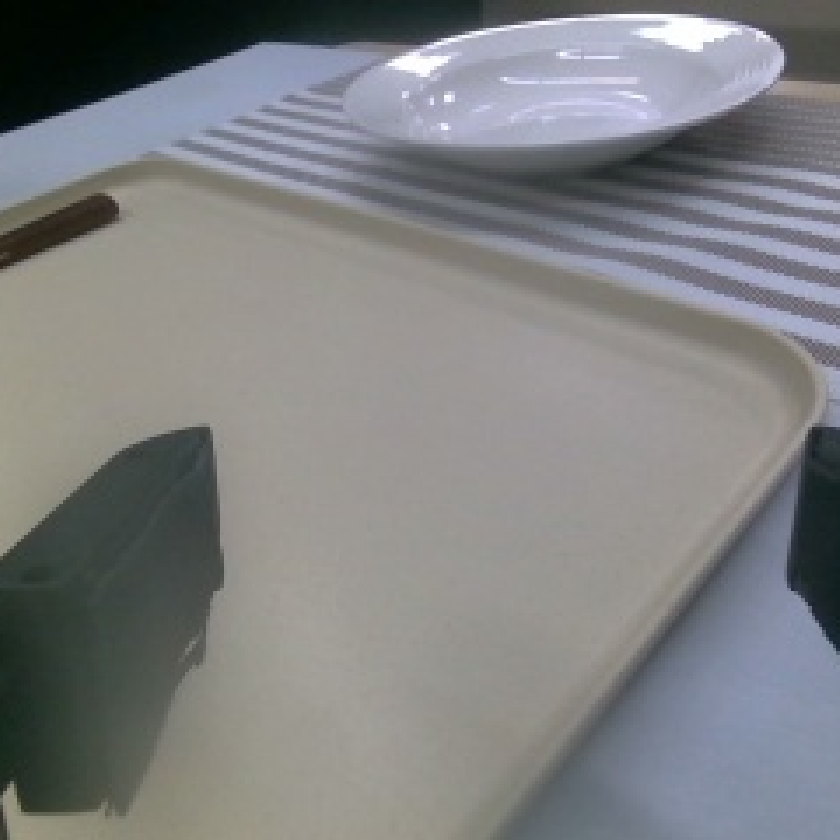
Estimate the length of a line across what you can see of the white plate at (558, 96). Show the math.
Actual span ≈ 19.2 cm
Edges: (348, 114), (777, 75)
Span in the image = √((777 - 348)² + (114 - 75)²) = 431 px
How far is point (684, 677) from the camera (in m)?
0.152
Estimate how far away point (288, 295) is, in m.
0.292
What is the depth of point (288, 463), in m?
0.214
